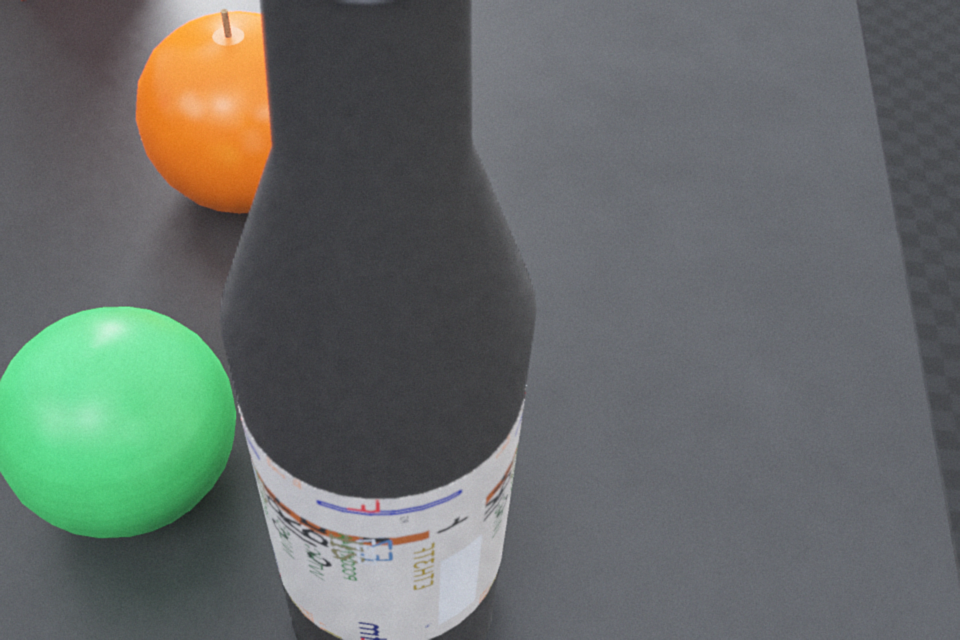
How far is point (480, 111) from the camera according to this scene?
1.450 ft

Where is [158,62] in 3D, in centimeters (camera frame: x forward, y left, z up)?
(35.5, 11.2, 9.0)

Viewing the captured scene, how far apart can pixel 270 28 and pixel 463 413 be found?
74mm

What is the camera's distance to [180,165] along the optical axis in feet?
1.169

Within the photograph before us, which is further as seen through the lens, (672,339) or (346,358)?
(672,339)

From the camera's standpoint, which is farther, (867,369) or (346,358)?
(867,369)

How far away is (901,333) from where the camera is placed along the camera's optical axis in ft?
1.232

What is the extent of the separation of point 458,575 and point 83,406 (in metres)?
0.109

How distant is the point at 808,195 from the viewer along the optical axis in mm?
419

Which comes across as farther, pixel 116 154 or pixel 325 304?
pixel 116 154

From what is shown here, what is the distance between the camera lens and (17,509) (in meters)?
0.314

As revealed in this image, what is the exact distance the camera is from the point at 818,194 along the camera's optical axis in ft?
1.377

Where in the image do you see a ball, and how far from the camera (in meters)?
[114, 422], 0.265 meters

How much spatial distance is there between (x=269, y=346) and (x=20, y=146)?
0.295 m

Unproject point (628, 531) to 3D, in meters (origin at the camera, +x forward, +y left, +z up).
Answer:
(0.320, -0.047, -0.066)

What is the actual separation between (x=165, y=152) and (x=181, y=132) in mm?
12

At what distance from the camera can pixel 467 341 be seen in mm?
173

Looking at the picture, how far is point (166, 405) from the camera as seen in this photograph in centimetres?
27.2
